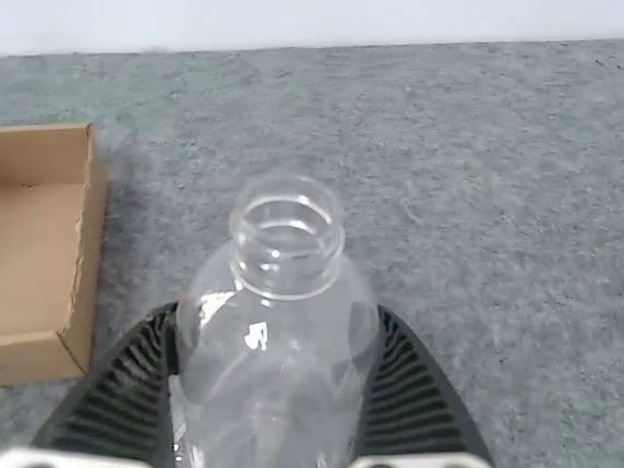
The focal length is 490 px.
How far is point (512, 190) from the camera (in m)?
0.343
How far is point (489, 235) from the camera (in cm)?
32.2
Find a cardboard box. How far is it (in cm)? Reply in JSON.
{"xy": [16, 296], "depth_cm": 30.2}
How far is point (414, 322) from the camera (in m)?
0.290
